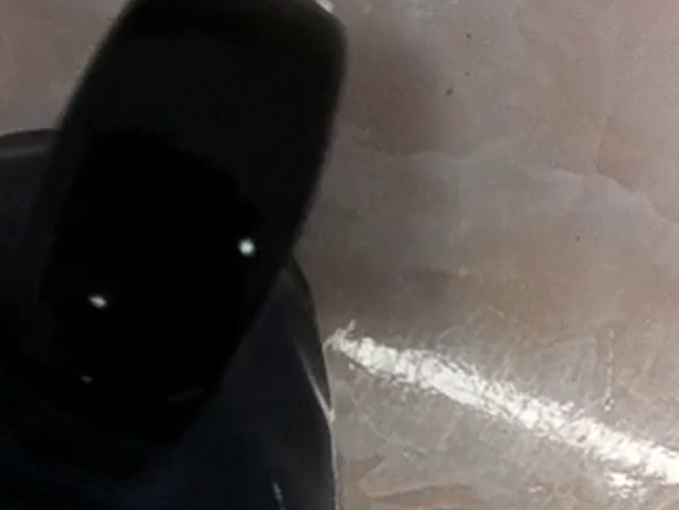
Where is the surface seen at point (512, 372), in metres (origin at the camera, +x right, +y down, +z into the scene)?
(0.033, 0.022, 0.137)

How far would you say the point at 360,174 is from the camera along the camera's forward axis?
12.6 cm

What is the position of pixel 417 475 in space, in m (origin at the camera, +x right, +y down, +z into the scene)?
(0.016, 0.045, 0.145)

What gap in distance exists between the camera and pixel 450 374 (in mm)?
137

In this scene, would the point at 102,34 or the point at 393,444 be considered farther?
the point at 393,444

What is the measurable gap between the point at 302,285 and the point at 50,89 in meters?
0.059

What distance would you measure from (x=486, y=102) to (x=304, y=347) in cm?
5.3

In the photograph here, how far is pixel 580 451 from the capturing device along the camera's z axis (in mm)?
142

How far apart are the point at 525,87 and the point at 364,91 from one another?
0.027 m

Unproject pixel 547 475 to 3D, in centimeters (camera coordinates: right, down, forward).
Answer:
(4.4, 4.6, 14.4)

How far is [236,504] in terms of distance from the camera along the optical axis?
87mm

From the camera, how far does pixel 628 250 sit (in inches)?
5.03

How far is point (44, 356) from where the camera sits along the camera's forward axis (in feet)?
0.268

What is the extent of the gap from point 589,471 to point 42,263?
0.116 meters

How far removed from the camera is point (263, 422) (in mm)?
104

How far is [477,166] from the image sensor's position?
124 mm

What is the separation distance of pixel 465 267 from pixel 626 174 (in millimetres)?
34

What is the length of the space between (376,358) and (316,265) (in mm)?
21

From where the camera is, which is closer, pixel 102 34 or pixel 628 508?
pixel 102 34

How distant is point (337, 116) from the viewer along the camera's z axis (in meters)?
0.123
